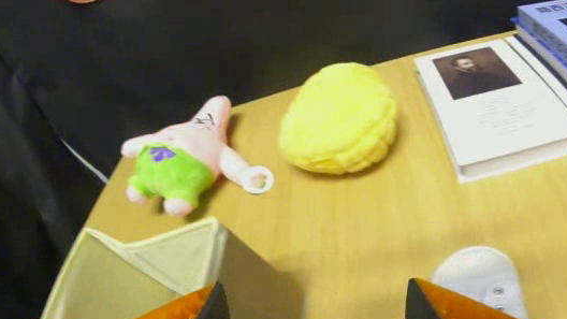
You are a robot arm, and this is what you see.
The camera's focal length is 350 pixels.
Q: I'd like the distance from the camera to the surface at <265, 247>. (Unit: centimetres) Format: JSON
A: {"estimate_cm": 41.2}
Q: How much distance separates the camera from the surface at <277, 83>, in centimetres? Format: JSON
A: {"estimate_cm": 77.7}
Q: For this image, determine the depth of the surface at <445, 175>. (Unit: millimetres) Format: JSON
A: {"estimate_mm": 381}
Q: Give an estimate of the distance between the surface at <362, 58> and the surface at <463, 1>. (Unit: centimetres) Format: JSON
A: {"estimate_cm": 25.5}
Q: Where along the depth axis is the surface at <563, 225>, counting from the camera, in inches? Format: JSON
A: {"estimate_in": 10.3}
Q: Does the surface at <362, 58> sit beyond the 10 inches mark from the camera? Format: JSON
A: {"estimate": true}
